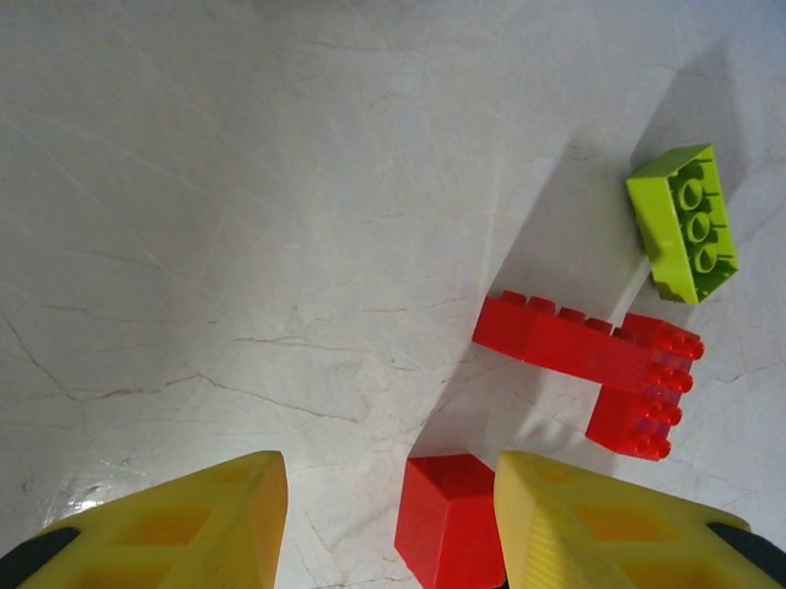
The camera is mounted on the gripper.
<question>If you scanned the image starting at its left edge, which would you reach last, the red lego at x=448, y=546 or the green lego at x=676, y=193?</question>
<answer>the green lego</answer>
<question>After swapping the green lego at x=676, y=193 with the red lego at x=448, y=546, is the red lego at x=448, y=546 on the left or right side of the green lego at x=676, y=193, as seen by the camera?</question>
<answer>right</answer>
